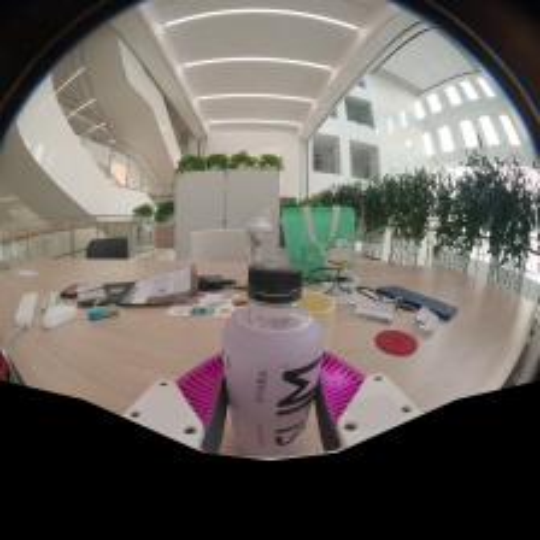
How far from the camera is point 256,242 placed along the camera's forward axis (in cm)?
67.4

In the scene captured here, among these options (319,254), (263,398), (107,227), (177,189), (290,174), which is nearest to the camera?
(263,398)

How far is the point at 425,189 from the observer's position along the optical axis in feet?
6.842

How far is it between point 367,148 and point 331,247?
6.903 metres

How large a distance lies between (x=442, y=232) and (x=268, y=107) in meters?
6.627

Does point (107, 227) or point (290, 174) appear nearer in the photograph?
point (107, 227)

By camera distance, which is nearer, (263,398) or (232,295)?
(263,398)

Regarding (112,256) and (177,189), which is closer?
(112,256)

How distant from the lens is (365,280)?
0.771m

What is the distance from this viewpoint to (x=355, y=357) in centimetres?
29.1

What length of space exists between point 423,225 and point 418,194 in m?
0.434

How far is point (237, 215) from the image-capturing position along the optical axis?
2.971 m

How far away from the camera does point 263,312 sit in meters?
0.097

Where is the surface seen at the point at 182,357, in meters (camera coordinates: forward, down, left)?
(0.276, 0.134, 0.134)

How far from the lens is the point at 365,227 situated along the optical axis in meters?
3.642

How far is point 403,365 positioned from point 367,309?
0.689 feet

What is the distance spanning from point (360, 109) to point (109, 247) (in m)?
7.929

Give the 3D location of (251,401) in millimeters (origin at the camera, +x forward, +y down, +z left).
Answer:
(93, 69, 10)

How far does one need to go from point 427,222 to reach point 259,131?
7431 millimetres

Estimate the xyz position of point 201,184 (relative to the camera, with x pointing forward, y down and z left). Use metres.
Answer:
(2.828, -1.251, 1.038)

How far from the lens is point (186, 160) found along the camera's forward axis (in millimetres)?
2737

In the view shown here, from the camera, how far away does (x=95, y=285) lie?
1.774 ft

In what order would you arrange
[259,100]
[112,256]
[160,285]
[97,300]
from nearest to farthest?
[97,300] → [160,285] → [112,256] → [259,100]
